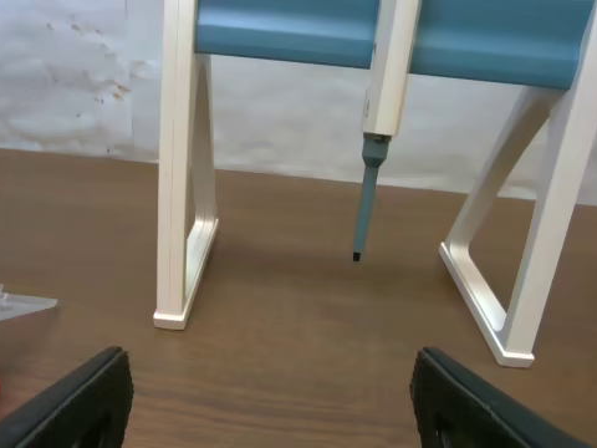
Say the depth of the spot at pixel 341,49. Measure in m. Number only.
0.301
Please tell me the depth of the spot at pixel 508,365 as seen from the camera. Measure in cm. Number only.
33.5
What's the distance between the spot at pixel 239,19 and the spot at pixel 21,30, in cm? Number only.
42.4
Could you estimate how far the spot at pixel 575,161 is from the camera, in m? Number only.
0.281
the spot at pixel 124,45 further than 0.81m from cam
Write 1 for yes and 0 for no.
0
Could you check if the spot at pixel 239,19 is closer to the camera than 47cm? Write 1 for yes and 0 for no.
1
